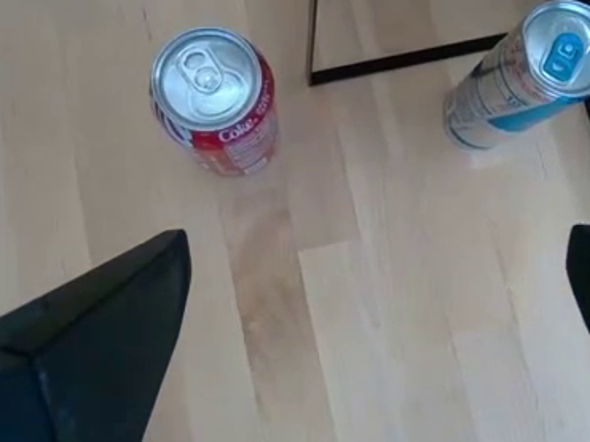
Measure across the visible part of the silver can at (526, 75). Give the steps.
True size ≈ 4.9 cm
Edge pixels: (504, 36), (549, 115)
Apparent size = √((549 − 504)² + (115 − 36)²) = 91 px
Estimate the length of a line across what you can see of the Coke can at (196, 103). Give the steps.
True size ≈ 6.0 cm
Edge pixels: (153, 108), (274, 95)
Apparent size = √((274 − 153)² + (108 − 95)²) = 122 px
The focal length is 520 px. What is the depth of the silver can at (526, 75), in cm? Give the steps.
Depth = focal length × true size / apparent size = 520 × 4.9 / 91 = 28.0 cm
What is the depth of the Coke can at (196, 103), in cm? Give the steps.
Depth = focal length × true size / apparent size = 520 × 6.0 / 122 = 25.6 cm
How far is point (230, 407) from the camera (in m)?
0.348
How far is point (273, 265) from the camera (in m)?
0.365
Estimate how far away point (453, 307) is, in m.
0.369
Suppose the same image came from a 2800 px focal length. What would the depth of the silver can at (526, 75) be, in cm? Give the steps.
Depth = focal length × true size / apparent size = 2800 × 4.9 / 91 = 150.8 cm
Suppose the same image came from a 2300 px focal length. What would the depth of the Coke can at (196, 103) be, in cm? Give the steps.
Depth = focal length × true size / apparent size = 2300 × 6.0 / 122 = 113.1 cm
